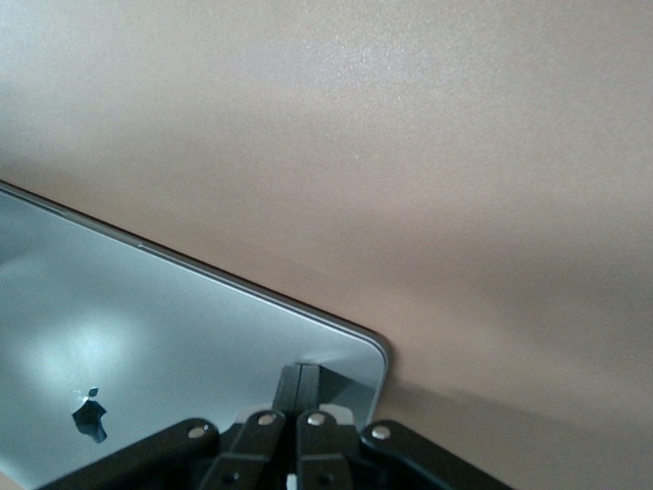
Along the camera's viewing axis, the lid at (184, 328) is 18.2cm out.
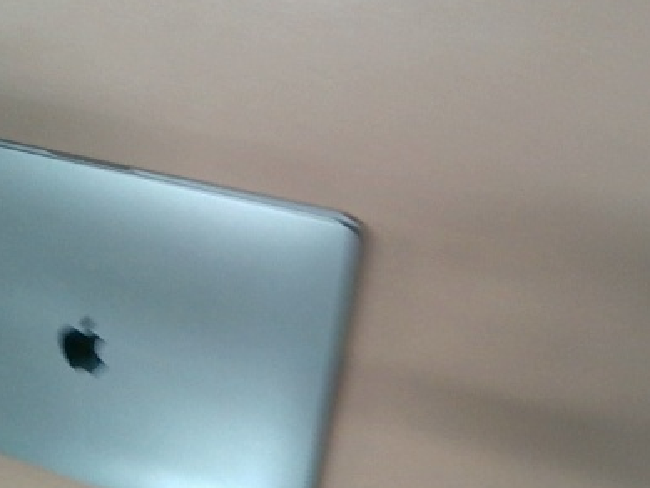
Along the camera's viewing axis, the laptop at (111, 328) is 37.0cm out.
